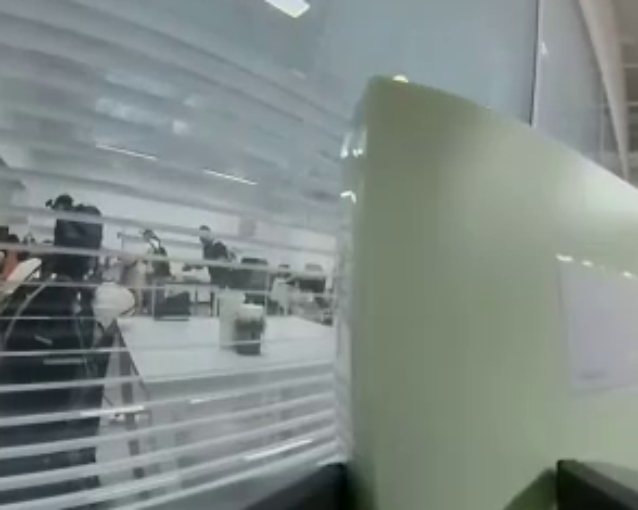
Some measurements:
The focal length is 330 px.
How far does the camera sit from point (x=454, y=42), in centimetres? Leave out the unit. 46.2
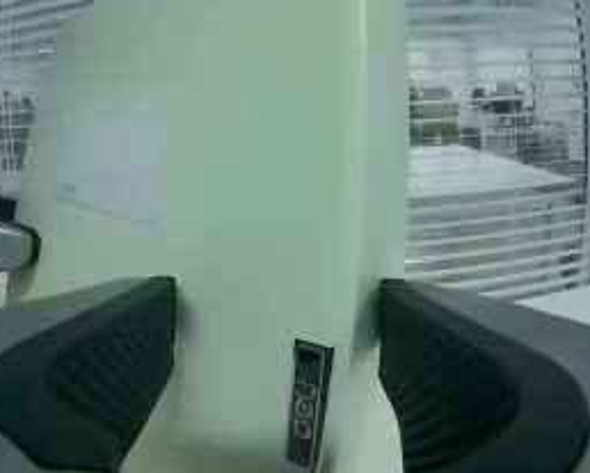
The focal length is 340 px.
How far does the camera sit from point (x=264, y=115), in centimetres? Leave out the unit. 8.6
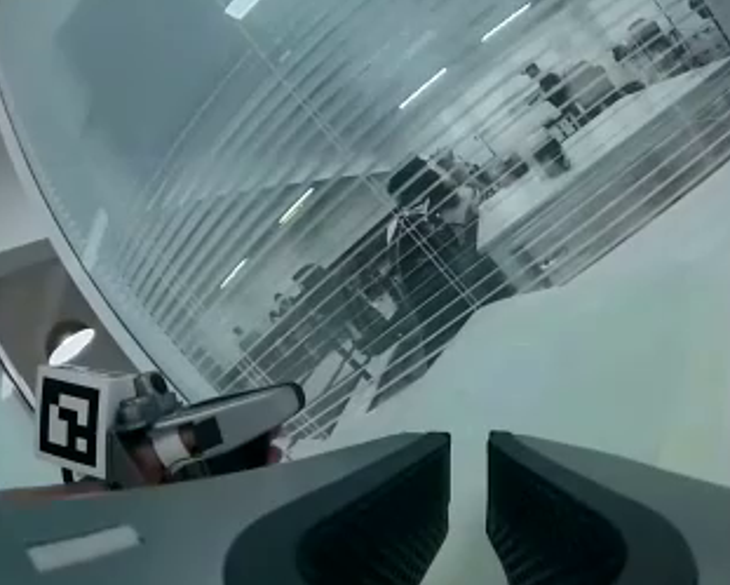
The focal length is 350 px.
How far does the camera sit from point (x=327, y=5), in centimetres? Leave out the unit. 37.6
